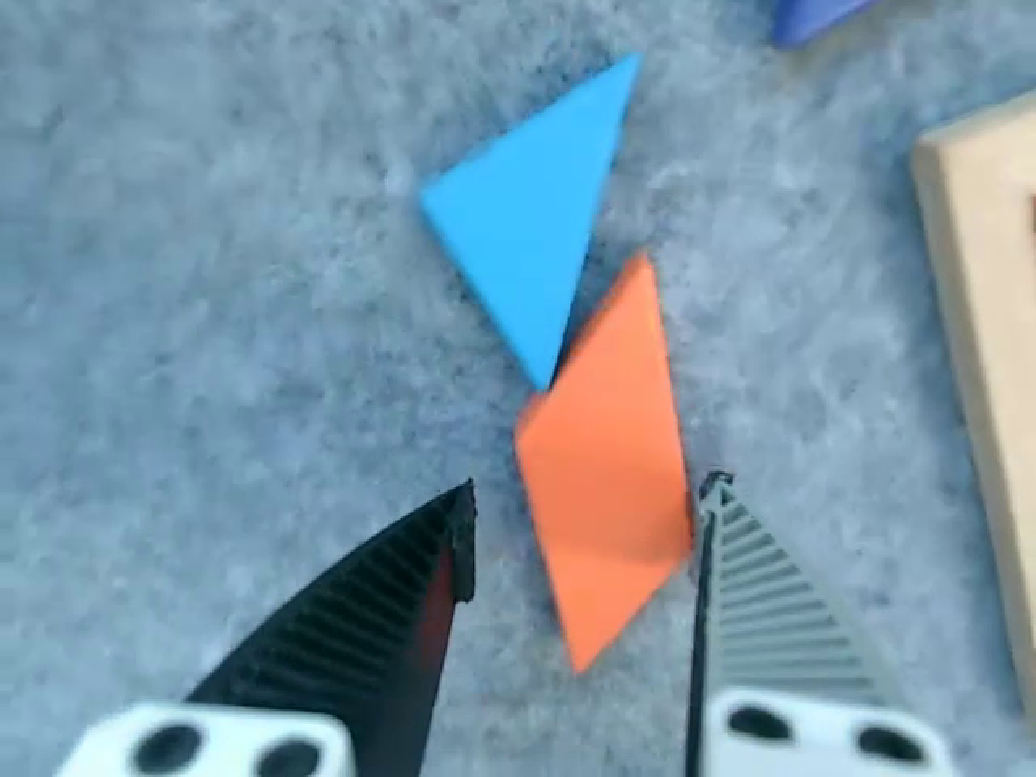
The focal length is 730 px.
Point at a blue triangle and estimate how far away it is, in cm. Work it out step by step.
Position in the image: (512, 211)
Edge pixels: (437, 179), (591, 223)
Span in pixels = √((591 − 437)² + (223 − 179)²) = 160 px
True span ≈ 2.2 cm
Depth = focal length × true span ÷ span in pixels = 730 × 2.2 ÷ 160 = 10.0 cm
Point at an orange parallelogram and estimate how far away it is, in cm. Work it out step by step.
Position in the image: (599, 449)
Edge pixels: (523, 476), (681, 450)
Span in pixels = √((681 − 523)² + (476 − 450)²) = 160 px
True span ≈ 2.5 cm
Depth = focal length × true span ÷ span in pixels = 730 × 2.5 ÷ 160 = 11.4 cm
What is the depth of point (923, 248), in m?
0.108
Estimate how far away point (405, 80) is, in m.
0.101
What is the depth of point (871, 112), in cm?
10.1
